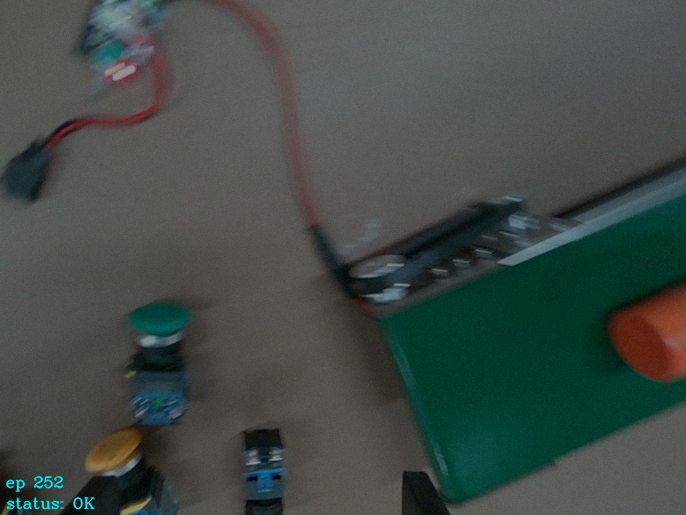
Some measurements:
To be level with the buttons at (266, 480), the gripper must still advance 17 cm.
